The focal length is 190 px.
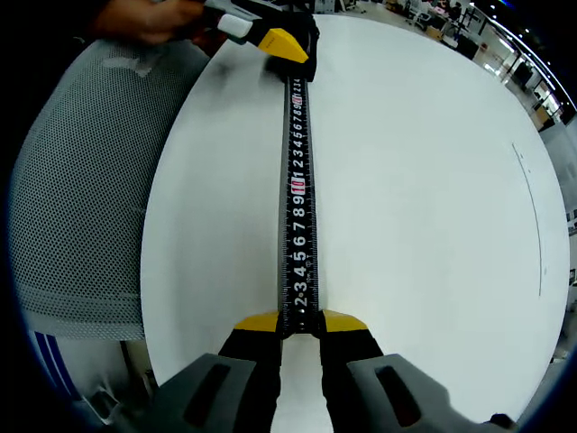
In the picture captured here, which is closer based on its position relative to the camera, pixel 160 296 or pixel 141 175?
pixel 160 296

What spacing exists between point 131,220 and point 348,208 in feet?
0.70

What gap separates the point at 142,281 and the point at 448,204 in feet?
0.99

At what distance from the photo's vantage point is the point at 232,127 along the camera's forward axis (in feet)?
0.56

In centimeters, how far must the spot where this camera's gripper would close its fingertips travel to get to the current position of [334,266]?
3.9

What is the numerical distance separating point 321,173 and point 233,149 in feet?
0.27

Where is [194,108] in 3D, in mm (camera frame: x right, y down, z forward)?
(-127, -143, 185)

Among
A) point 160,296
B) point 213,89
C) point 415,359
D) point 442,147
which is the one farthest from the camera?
point 213,89

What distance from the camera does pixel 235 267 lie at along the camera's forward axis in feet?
0.44

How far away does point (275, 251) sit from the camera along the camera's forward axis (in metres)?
0.14

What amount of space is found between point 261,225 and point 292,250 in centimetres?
3.4

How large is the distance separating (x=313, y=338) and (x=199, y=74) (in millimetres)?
392

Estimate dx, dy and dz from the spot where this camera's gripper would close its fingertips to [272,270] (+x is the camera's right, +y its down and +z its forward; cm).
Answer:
(-2.0, -2.8, 0.8)

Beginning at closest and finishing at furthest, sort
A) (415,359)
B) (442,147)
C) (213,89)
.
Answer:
(415,359)
(442,147)
(213,89)

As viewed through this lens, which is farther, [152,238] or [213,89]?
[213,89]

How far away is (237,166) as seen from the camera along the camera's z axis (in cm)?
15.6

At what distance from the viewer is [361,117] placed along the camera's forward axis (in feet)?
0.54

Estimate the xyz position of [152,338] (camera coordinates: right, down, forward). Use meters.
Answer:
(-0.137, 0.112, 0.119)

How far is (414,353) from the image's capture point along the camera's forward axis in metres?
0.11

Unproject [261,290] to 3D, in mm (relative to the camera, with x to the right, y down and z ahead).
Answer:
(-24, 49, 130)

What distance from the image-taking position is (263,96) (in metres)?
0.18

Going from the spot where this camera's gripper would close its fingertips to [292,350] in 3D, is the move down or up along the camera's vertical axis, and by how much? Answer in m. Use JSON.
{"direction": "down", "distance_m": 0.031}

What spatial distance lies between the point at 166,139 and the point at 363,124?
0.792 feet

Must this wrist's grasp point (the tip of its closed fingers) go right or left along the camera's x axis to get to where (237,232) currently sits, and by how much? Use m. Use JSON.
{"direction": "left", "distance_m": 0.048}

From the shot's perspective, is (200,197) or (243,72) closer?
(200,197)

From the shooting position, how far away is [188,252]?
13.9 cm

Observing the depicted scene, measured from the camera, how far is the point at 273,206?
5.70 inches
